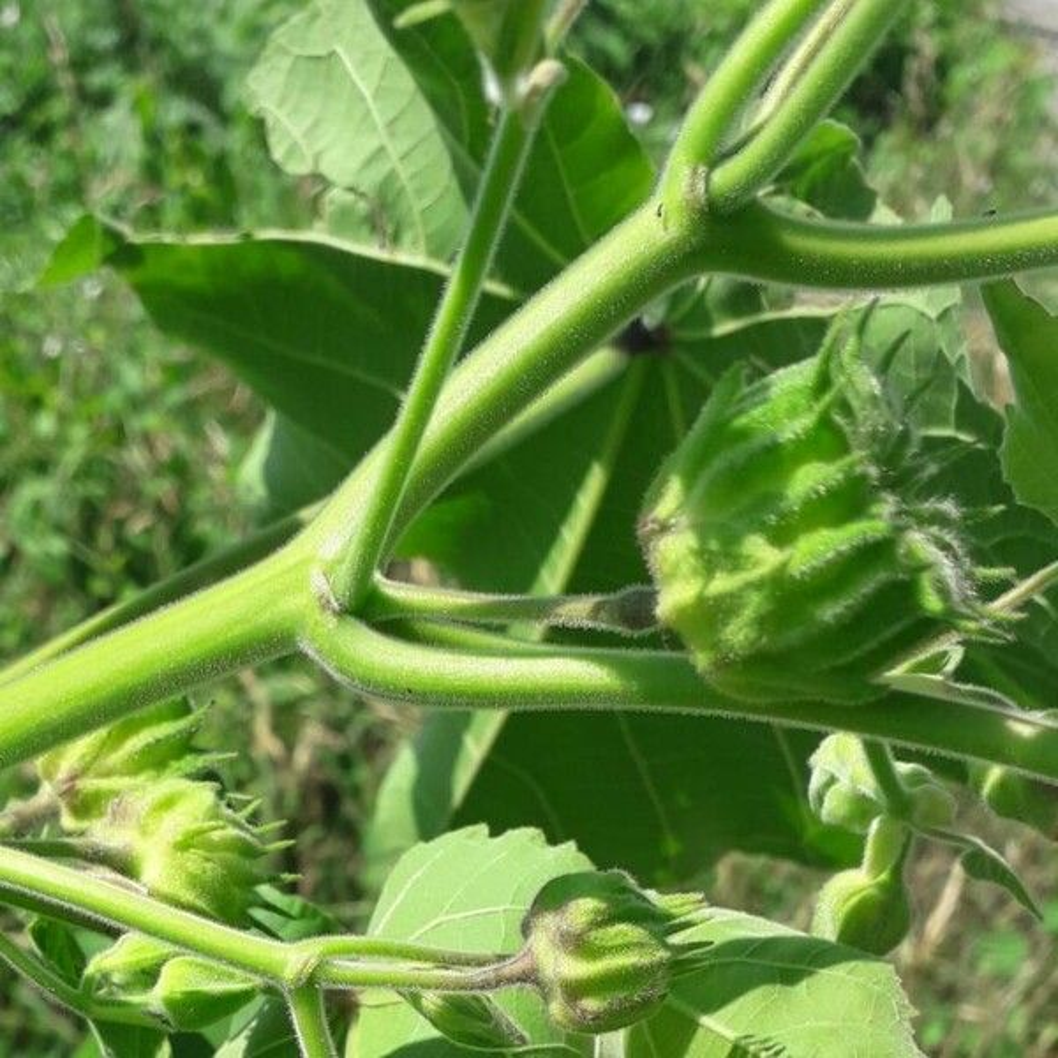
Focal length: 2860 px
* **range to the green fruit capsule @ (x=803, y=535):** 16 centimeters
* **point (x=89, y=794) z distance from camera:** 20 centimeters
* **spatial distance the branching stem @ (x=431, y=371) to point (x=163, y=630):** 3 centimeters
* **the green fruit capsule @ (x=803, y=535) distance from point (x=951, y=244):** 2 centimeters
